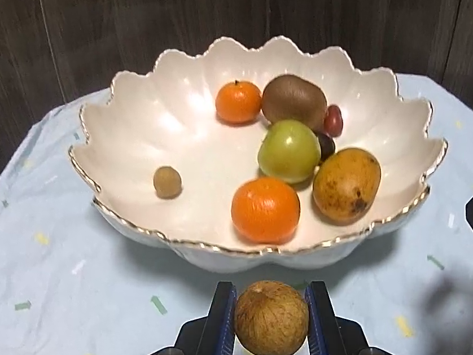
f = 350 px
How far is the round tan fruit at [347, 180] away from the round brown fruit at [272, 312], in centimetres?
Roughly 14.2 centimetres in a straight line.
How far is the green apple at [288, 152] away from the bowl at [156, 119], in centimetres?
Roughly 14.4 centimetres in a straight line.
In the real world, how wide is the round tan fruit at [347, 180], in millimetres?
It measures about 43 millimetres.
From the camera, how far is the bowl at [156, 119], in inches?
About 12.3 inches.
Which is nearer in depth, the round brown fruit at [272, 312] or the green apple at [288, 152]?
The round brown fruit is closer.
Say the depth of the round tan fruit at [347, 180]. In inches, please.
It's roughly 8.9 inches from the lens.
